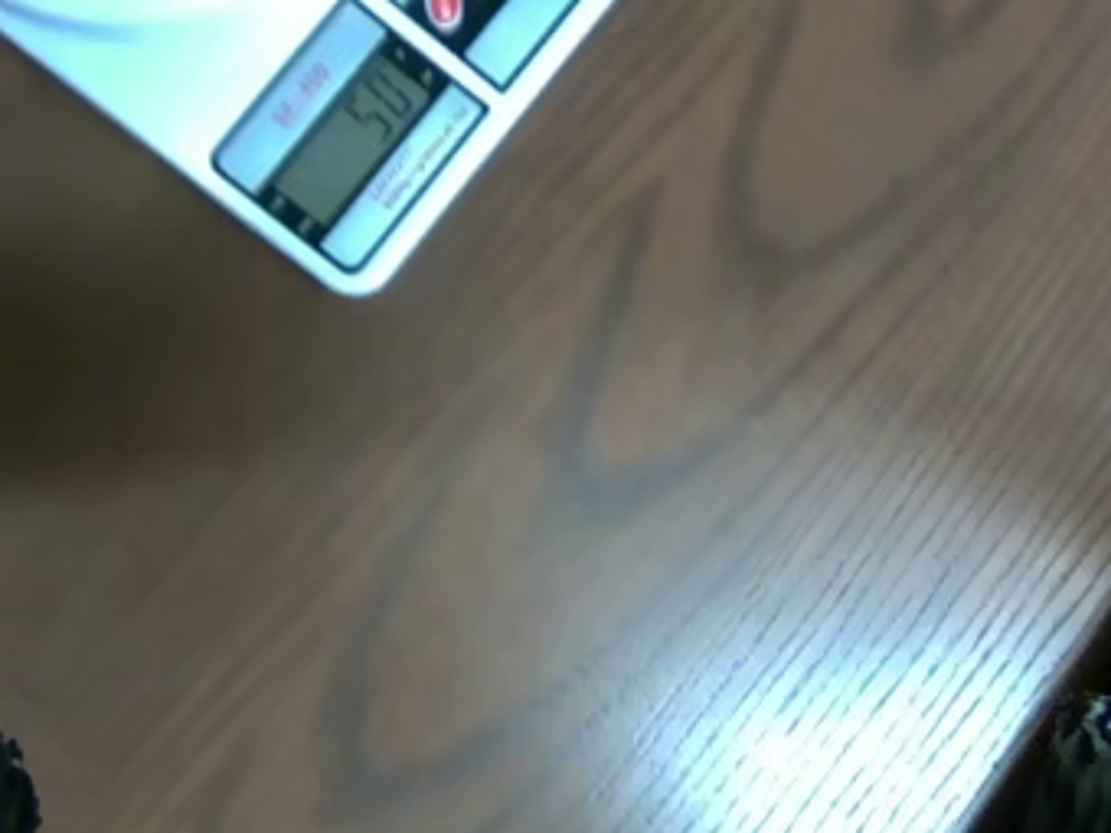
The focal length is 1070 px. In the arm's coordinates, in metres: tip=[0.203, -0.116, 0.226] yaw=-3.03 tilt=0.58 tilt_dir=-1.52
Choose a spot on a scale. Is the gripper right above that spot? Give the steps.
Scale: pixel (315, 17)
Spot straight below the gripper: (505, 615)
Offset right in the image: about -0.059 m
Offset up in the image: about 0.179 m
Image right, in the arm's axes = (cos(yaw), sin(yaw)) = (cos(-3.03), sin(-3.03)) = (-0.994, -0.111)
Image up, in the arm's axes = (-sin(yaw), cos(yaw)) = (0.111, -0.994)
Move = offset right * image right + offset up * image up = -0.059 * (-0.994, -0.111) + 0.179 * (0.111, -0.994) = (0.079, -0.171) m
Goal = tip + move = (0.203, -0.116) + (0.079, -0.171) = (0.282, -0.287) m
Length of the move = sqrt(0.079^2 + (-0.171)^2) = 0.188 m
Lined up (within 0.02 m)? 0.188 >= 0.02, so no
